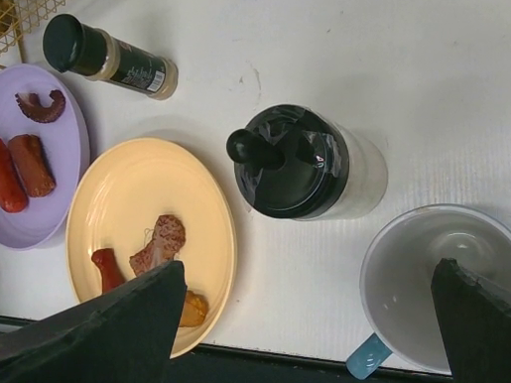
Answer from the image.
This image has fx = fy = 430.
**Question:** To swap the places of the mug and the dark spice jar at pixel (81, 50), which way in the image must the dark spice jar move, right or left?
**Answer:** Right.

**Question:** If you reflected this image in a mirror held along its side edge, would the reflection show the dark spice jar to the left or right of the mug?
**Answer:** Right.

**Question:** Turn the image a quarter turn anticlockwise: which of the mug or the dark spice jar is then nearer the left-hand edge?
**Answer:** The dark spice jar.

